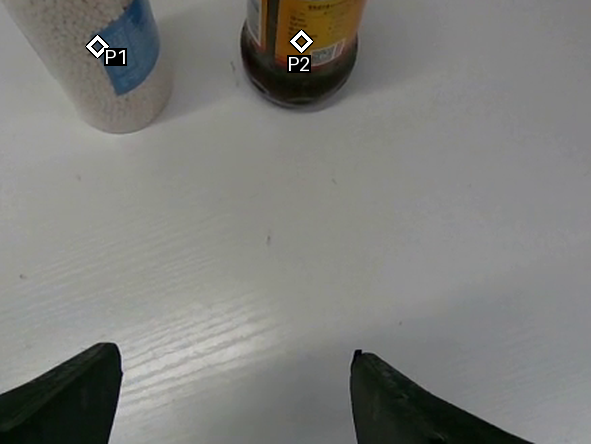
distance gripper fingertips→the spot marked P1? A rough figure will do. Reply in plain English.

Estimated at 16 centimetres.

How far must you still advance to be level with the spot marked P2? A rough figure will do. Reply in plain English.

17 centimetres forward.

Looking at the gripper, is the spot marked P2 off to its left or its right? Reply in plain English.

Right, no doubt.

